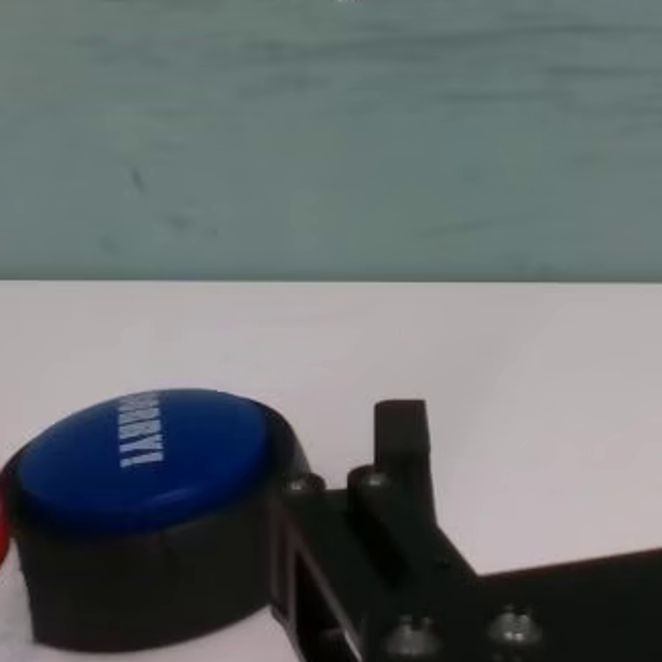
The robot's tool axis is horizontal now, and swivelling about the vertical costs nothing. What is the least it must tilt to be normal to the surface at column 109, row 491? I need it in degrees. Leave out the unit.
77
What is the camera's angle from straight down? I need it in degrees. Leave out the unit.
67
